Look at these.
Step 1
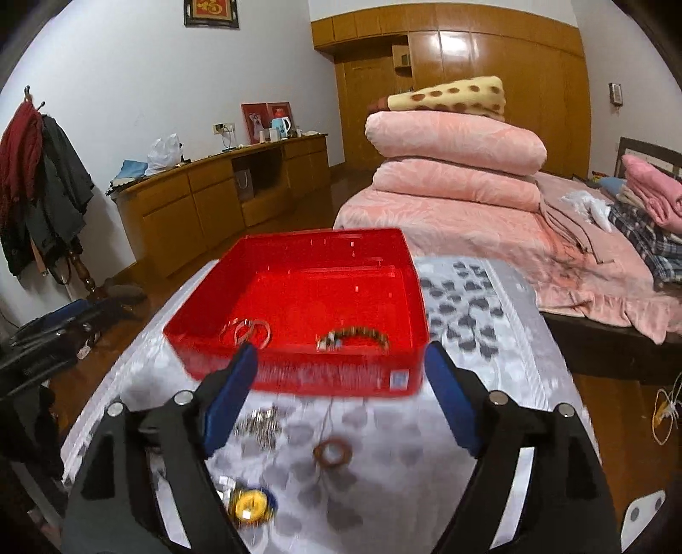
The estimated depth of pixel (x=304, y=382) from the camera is 21 centimeters.
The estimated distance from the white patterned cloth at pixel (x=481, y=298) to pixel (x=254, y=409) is 30 centimeters.
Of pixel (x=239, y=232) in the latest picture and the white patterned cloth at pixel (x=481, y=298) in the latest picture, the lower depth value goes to the white patterned cloth at pixel (x=481, y=298) in the latest picture.
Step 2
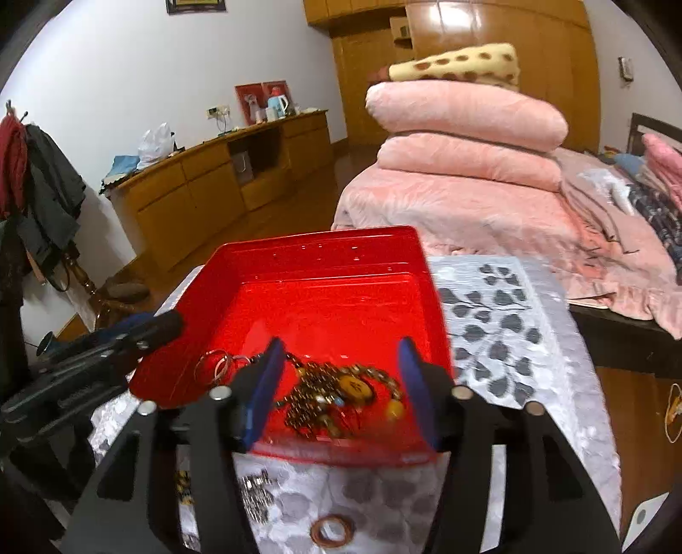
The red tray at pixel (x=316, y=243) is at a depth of 30 centimeters.
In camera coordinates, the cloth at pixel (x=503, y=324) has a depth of 23 centimeters.
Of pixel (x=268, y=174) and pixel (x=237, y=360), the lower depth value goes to pixel (x=237, y=360).
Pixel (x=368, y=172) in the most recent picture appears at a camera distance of 83 centimeters.
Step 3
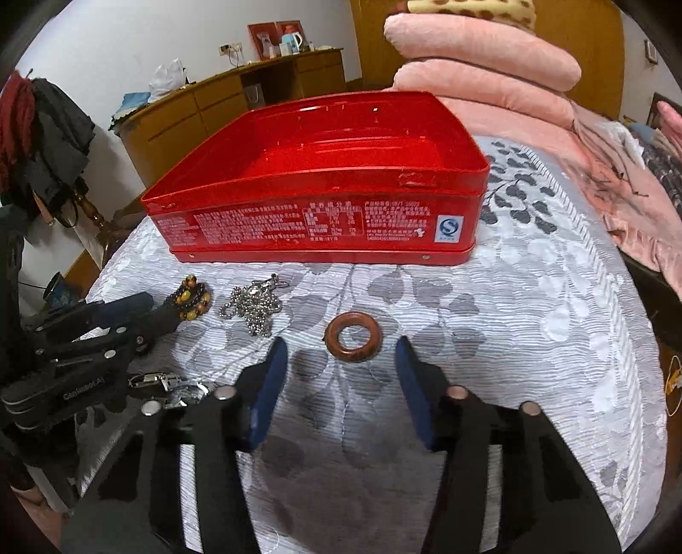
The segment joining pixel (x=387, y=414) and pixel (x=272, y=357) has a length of 6 centimeters.
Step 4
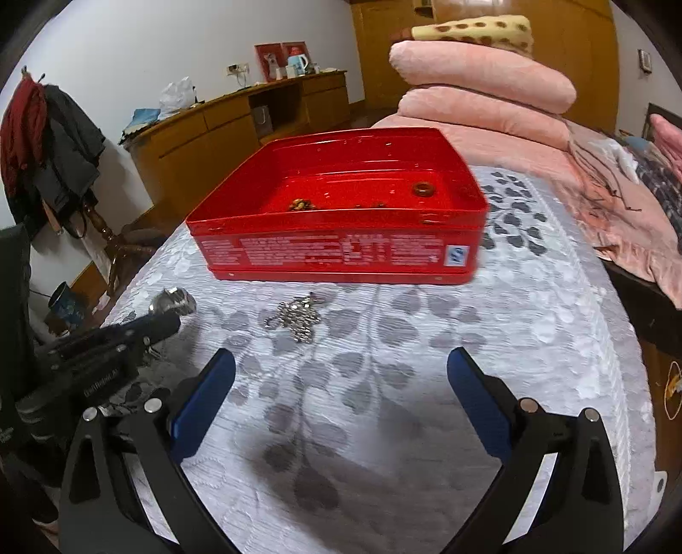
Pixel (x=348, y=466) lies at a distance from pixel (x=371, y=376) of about 6 centimeters.
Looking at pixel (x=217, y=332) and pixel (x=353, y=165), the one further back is pixel (x=353, y=165).
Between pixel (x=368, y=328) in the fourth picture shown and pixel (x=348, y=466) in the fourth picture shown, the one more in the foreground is pixel (x=348, y=466) in the fourth picture shown.
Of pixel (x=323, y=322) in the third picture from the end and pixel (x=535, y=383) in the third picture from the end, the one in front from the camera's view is pixel (x=535, y=383) in the third picture from the end.
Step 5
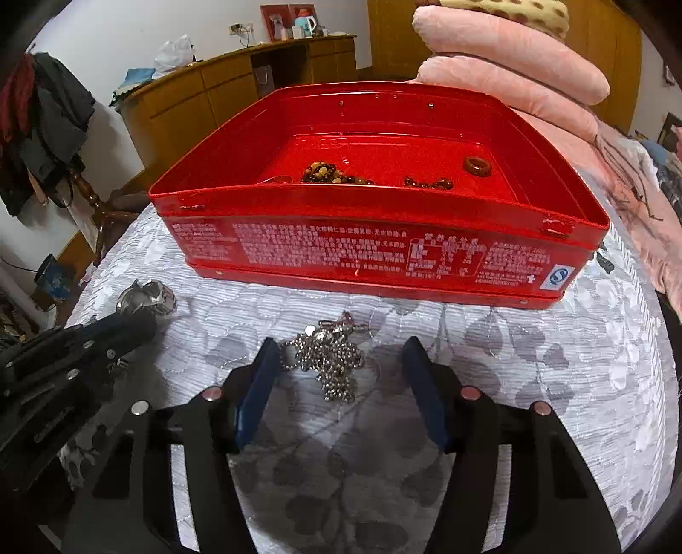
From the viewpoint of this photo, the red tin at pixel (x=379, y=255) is 11 centimeters away.
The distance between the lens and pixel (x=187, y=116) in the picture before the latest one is 110 centimeters.
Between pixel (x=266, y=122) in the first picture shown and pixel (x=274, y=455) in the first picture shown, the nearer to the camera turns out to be pixel (x=274, y=455) in the first picture shown.
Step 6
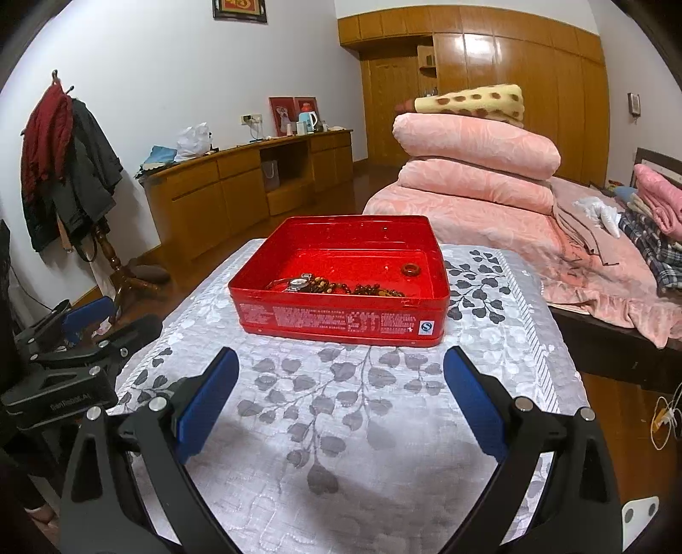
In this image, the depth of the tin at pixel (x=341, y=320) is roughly 27 centimeters.
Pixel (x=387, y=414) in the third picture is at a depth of 11 centimeters.
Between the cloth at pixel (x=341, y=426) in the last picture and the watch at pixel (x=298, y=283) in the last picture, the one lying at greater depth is the watch.
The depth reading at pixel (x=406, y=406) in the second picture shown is 19 centimeters.
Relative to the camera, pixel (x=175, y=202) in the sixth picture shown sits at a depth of 128 centimeters.
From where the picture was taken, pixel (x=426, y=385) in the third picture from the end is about 14 centimeters away.
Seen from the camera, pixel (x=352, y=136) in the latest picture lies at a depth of 340 centimeters.
